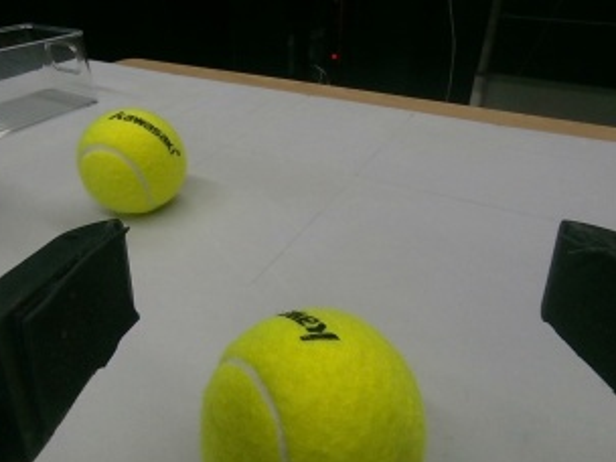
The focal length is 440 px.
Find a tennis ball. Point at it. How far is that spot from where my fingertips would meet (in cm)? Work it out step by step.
Where the fingertips would meet: pixel (335, 250), depth ~ 11.2 cm
Tennis ball: pixel (313, 406), depth ~ 10.2 cm
Forward = object depth - fingertip depth = 10.2 - 11.2 = -1.0 cm
Right of the fingertips ~ -0.6 cm
Down from the fingertips ~ 3.5 cm
Distance = sqrt(forward**2 + right**2 + down**2) = sqrt((-1.0)**2 + (-0.6)**2 + 3.5**2) = 3.7 cm
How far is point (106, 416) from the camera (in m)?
0.169
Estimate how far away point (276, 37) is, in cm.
151.6
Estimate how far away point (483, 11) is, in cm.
143.8
